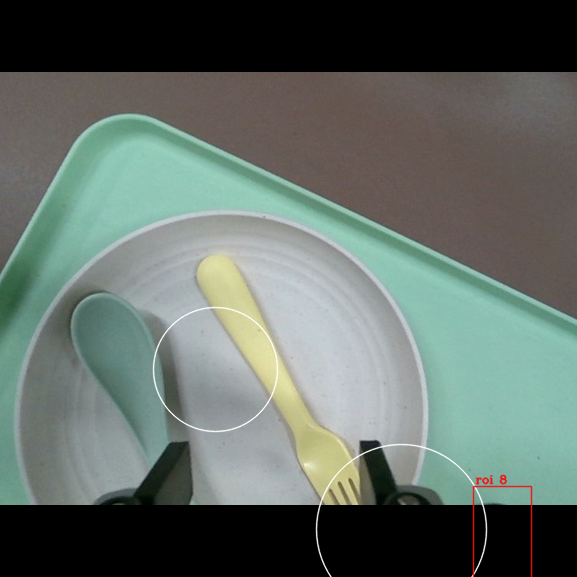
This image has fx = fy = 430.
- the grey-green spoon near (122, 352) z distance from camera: 21.6 cm
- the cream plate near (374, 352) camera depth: 23.4 cm
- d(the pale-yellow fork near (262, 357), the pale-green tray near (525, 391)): 14.9 cm
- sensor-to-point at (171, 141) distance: 24.8 cm
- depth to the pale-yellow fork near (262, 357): 22.9 cm
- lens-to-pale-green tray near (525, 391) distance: 23.7 cm
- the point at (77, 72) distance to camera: 26.1 cm
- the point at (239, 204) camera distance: 24.8 cm
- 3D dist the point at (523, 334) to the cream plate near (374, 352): 8.9 cm
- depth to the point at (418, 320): 24.2 cm
